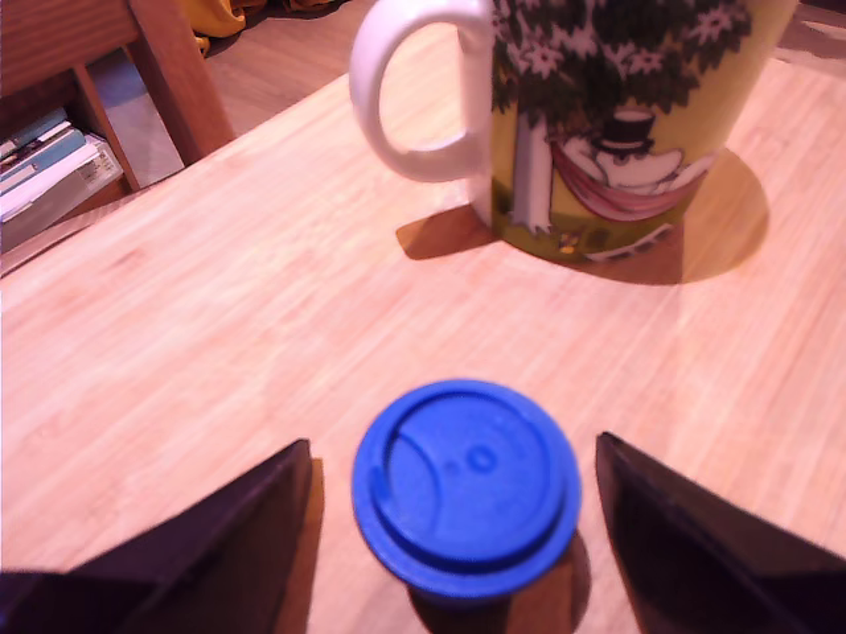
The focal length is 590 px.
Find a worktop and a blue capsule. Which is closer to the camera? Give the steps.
Worktop: at (198, 304), depth ≈ 16.6 cm
Blue capsule: at (465, 486), depth ≈ 9.3 cm
Compare the depths: 9.3 < 16.6
Answer: blue capsule
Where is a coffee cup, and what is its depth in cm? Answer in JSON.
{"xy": [621, 119], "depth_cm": 13.3}
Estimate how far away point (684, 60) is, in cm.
12.2
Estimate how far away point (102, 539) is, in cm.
12.7
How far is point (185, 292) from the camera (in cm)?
16.8
